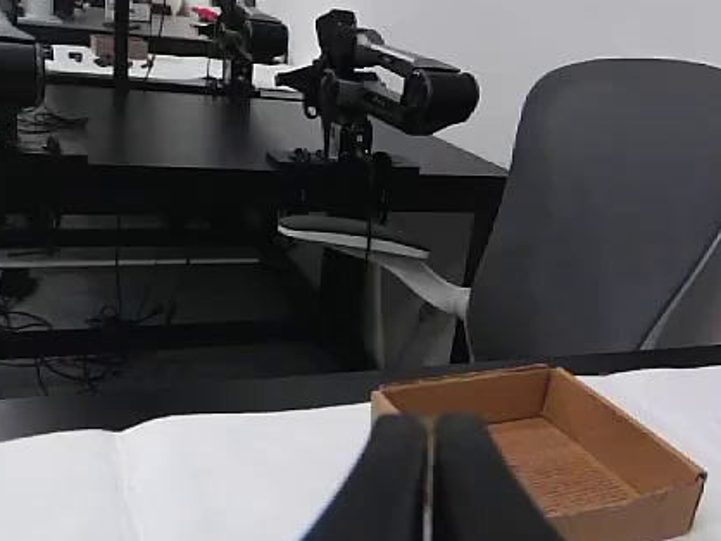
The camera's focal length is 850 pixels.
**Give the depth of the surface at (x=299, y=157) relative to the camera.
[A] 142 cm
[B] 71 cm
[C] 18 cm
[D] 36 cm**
A

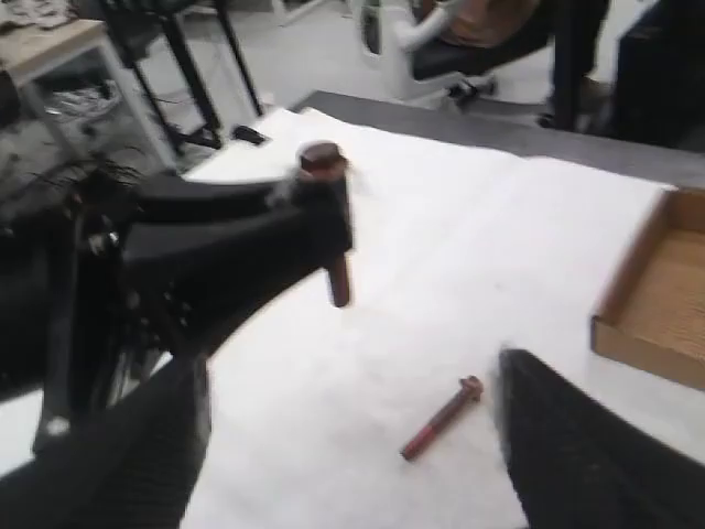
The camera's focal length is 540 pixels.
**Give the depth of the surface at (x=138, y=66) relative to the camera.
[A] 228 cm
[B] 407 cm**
A

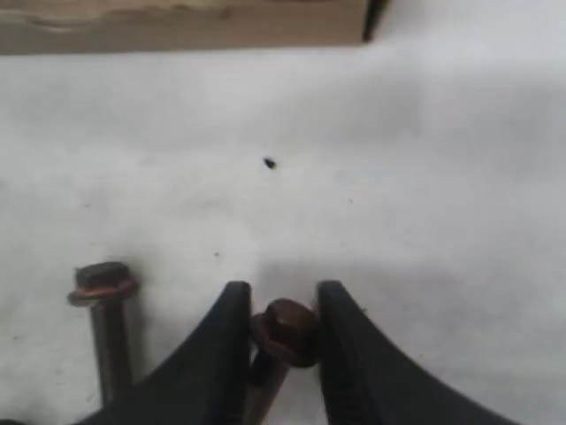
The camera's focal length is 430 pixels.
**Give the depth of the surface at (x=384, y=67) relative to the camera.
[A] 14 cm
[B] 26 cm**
A

